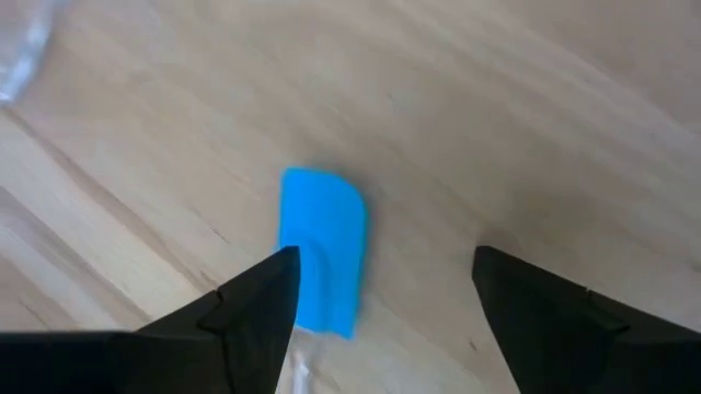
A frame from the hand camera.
measured depth of the spot at (129,240) (centimeters): 14.7
measured depth of the spot at (412,23) (centimeters): 9.2
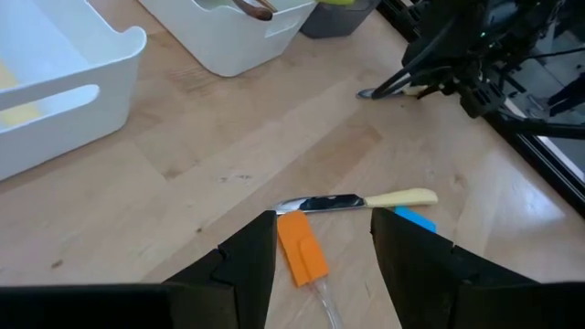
measured depth of the spot at (445,143) (centimeters): 44.3
measured depth of the spot at (341,117) (centimeters): 36.2
